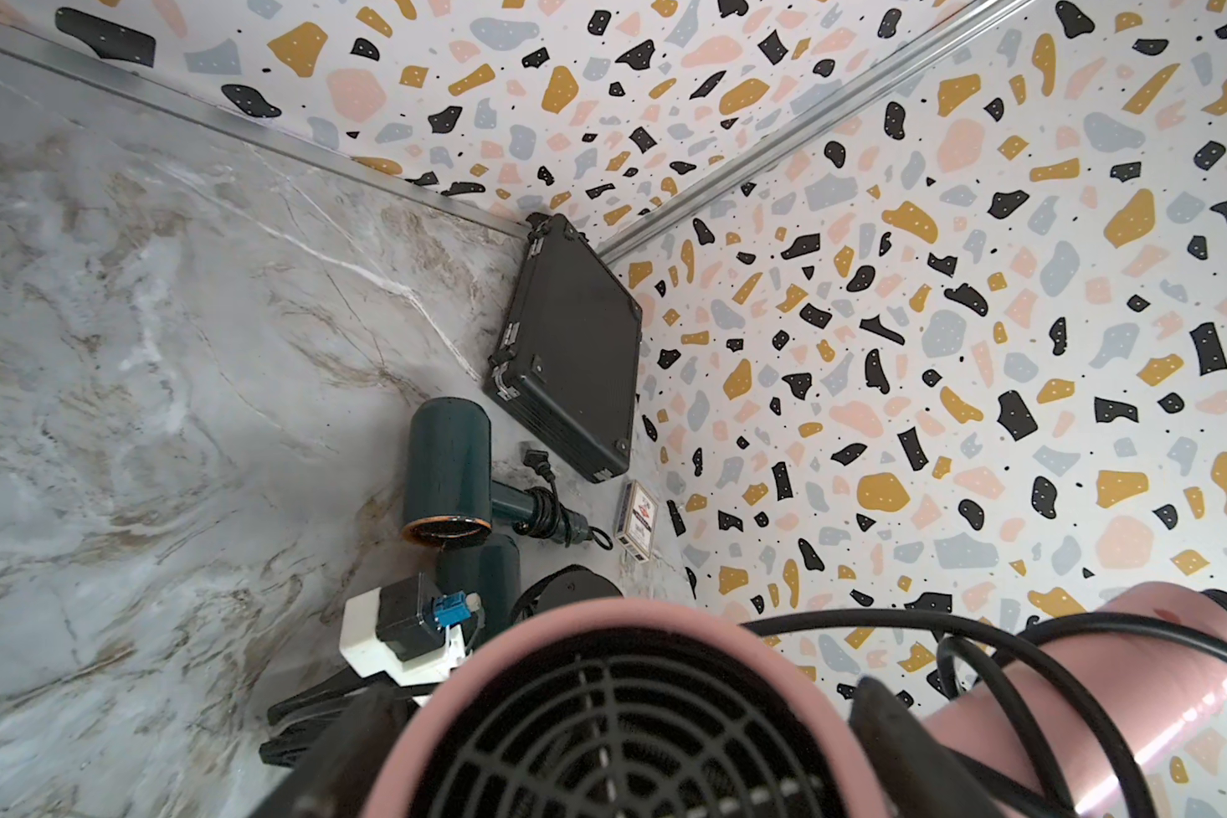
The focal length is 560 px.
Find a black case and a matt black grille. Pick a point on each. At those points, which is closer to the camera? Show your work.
Black case: pixel (564, 363), depth ≈ 66.0 cm
Matt black grille: pixel (626, 761), depth ≈ 6.7 cm
Depths: 6.7 < 66.0
Closer: matt black grille
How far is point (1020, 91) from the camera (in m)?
0.694
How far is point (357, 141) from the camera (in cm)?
57.4
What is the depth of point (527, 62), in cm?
55.6
